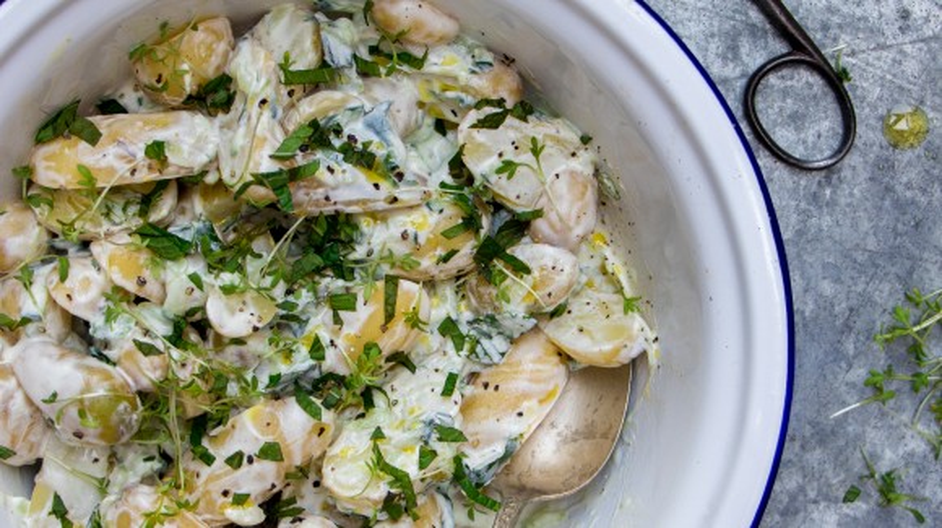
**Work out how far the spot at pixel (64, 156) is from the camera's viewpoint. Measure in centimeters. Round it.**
It's about 50 cm away.

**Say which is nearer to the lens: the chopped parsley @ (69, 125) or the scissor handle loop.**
That's the chopped parsley.

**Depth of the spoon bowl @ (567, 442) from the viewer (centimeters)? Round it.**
It's roughly 55 cm from the lens.

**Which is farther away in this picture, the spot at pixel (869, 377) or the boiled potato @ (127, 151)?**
The more distant is the spot at pixel (869, 377).

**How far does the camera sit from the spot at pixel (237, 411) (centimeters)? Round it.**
The camera is 52 cm from the spot at pixel (237, 411).

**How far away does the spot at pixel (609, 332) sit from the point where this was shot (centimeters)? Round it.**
It's 53 cm away.

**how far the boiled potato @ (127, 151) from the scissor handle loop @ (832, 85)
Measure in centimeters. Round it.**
24 cm

